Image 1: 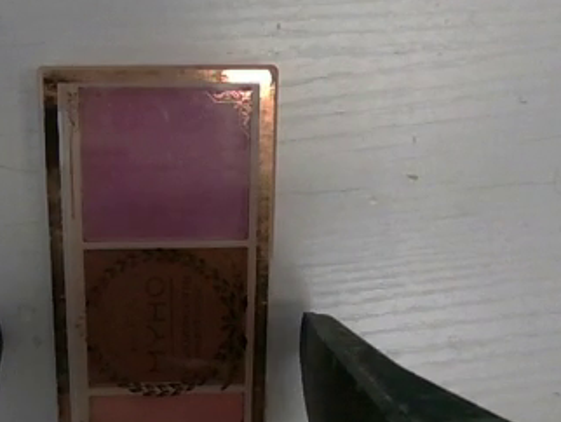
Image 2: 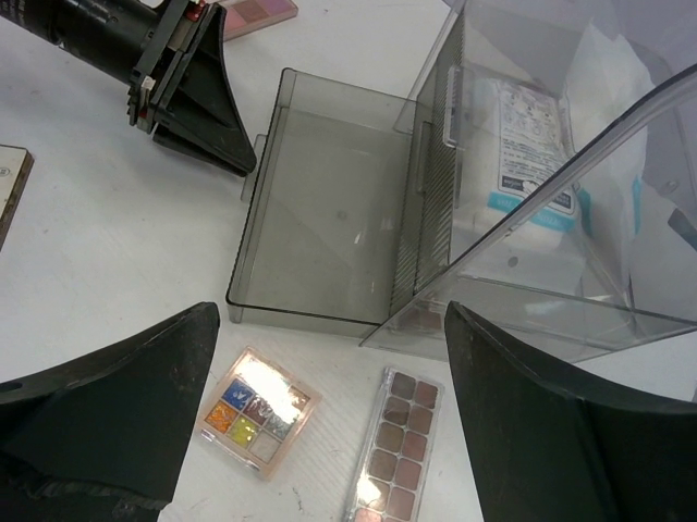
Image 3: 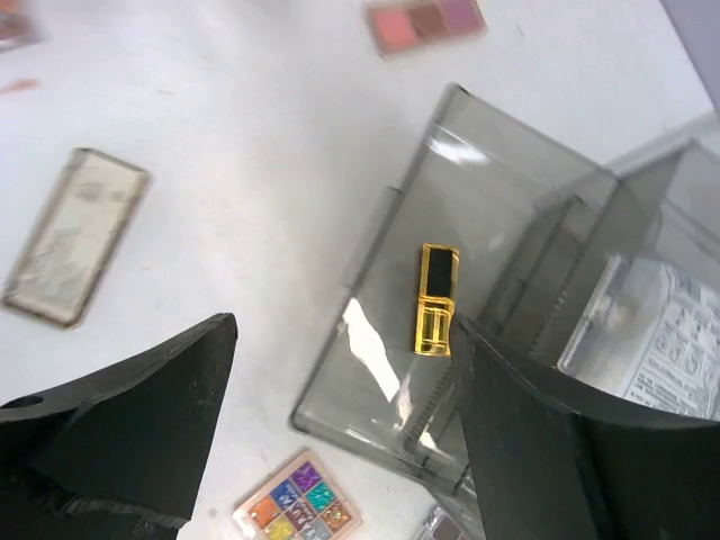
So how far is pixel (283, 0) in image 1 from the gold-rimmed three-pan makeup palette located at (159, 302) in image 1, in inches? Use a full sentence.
From pixel (283, 0) in image 1 to the gold-rimmed three-pan makeup palette located at (159, 302) in image 1 it is 2.6 inches.
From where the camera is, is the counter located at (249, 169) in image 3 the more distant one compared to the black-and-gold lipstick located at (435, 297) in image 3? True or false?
True
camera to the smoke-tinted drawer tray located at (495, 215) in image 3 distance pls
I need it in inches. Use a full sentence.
The picture puts the smoke-tinted drawer tray located at (495, 215) in image 3 at a depth of 15.3 inches.
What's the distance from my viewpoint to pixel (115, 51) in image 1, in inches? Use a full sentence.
Looking through the camera, pixel (115, 51) in image 1 is about 5.4 inches away.
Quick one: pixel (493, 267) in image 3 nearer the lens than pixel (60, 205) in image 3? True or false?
False
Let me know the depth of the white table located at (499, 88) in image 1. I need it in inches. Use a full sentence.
The camera sees the white table located at (499, 88) in image 1 at a depth of 6.1 inches.
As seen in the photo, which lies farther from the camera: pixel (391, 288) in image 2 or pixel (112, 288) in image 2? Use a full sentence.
Of the two, pixel (391, 288) in image 2 and pixel (112, 288) in image 2, the farther is pixel (391, 288) in image 2.
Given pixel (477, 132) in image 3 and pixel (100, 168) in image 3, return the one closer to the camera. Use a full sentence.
Between pixel (477, 132) in image 3 and pixel (100, 168) in image 3, the one that comes first in depth is pixel (100, 168) in image 3.
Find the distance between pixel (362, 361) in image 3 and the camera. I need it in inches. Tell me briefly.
The depth at pixel (362, 361) in image 3 is 14.0 inches.
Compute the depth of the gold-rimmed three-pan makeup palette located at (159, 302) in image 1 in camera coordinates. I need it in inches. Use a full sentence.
The depth at the gold-rimmed three-pan makeup palette located at (159, 302) in image 1 is 5.6 inches.
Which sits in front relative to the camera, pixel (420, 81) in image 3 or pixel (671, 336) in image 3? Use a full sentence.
Checking pixel (420, 81) in image 3 against pixel (671, 336) in image 3, the one with less depth is pixel (671, 336) in image 3.
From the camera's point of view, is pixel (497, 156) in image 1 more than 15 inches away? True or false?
False
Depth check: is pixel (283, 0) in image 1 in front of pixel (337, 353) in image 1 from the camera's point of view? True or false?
False
